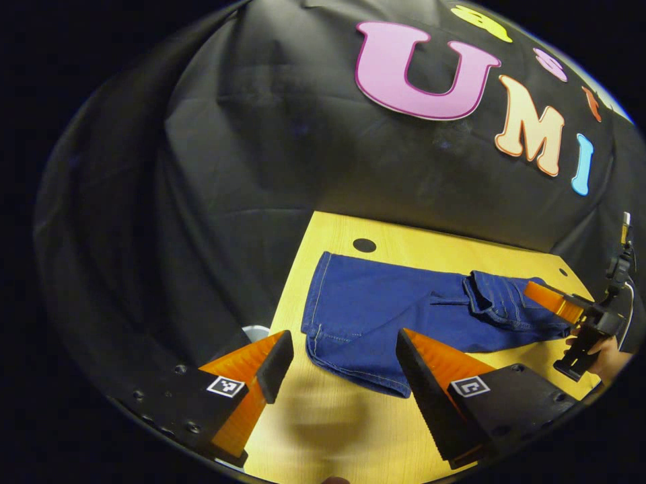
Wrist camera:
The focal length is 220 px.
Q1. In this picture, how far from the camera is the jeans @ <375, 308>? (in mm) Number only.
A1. 328

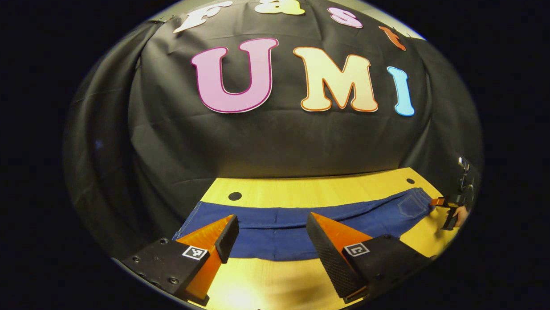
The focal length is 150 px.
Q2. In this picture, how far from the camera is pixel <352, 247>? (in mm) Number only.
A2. 62

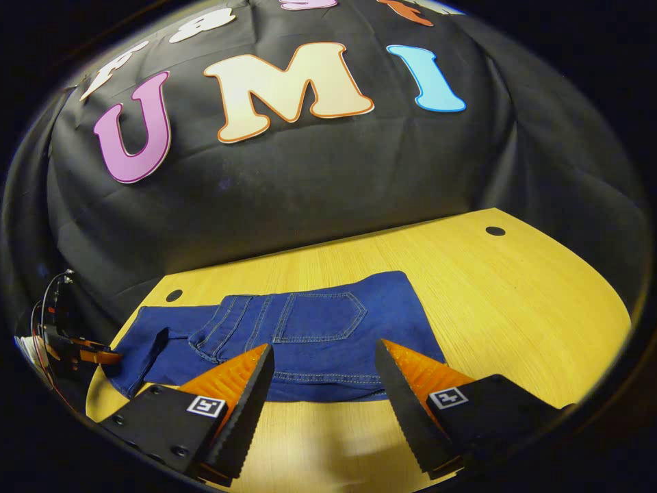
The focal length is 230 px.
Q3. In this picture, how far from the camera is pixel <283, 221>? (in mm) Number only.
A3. 527

